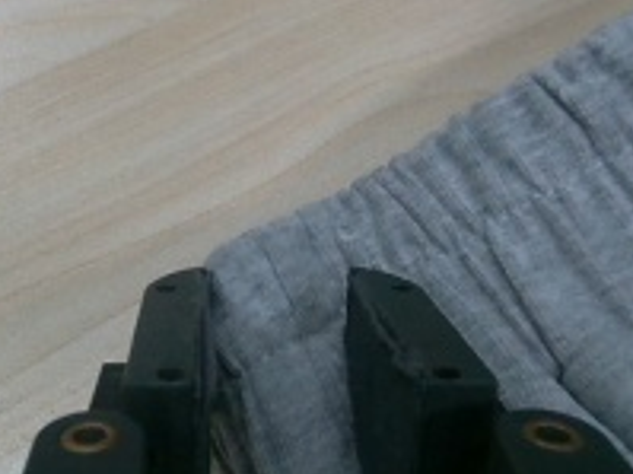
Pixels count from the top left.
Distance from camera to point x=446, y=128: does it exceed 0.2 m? No.
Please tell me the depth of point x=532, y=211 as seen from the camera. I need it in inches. 5.6 in.
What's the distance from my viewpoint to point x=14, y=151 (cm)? 13.8 cm.
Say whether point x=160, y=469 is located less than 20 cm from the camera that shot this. Yes.
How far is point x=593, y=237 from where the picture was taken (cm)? 14.0 cm.
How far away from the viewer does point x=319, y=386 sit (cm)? 10.9 cm.
